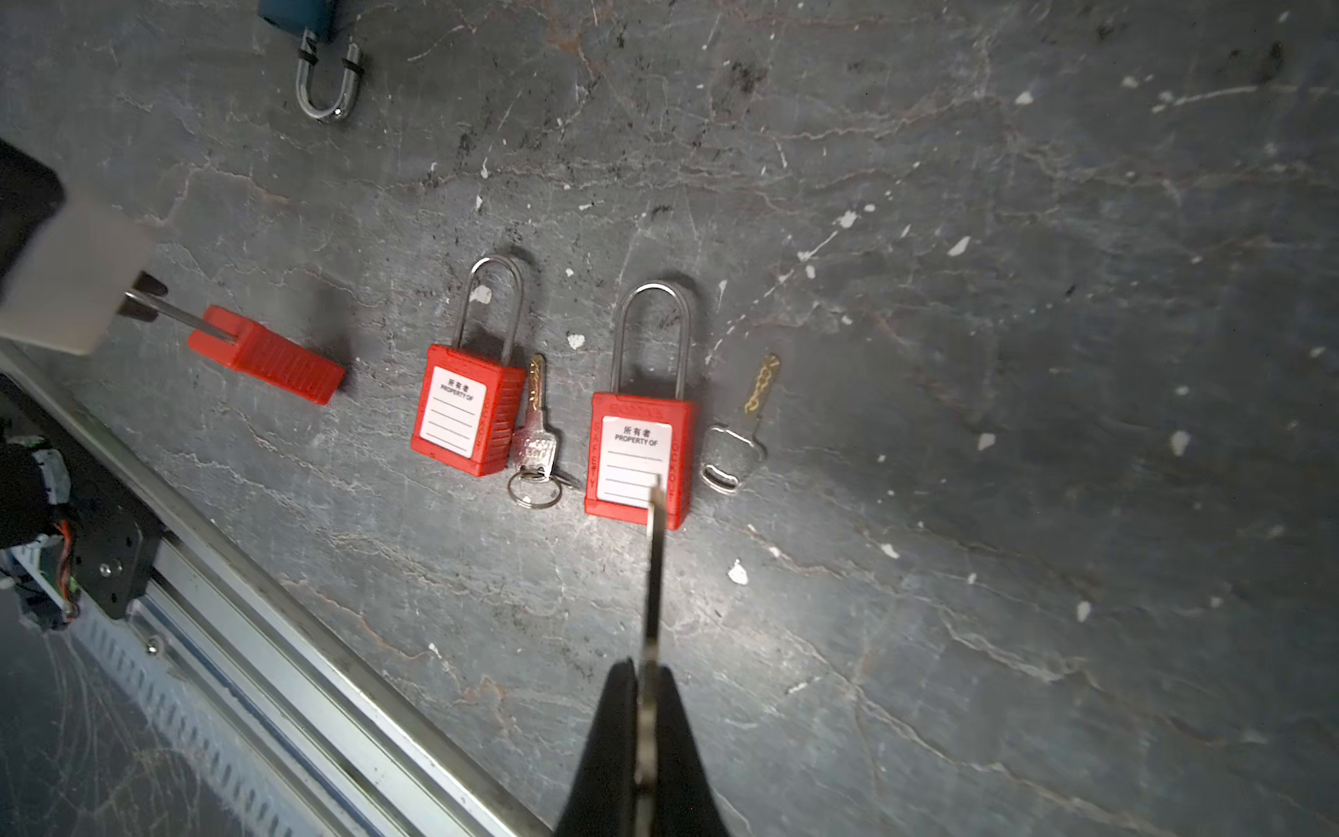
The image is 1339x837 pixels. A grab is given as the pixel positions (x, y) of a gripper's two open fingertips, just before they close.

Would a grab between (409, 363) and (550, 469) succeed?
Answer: Yes

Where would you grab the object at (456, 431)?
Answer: [[451, 499], [504, 310]]

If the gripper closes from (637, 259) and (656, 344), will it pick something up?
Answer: Yes

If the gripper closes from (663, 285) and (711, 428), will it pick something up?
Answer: No

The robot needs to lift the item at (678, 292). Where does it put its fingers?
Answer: [[647, 257], [658, 338]]

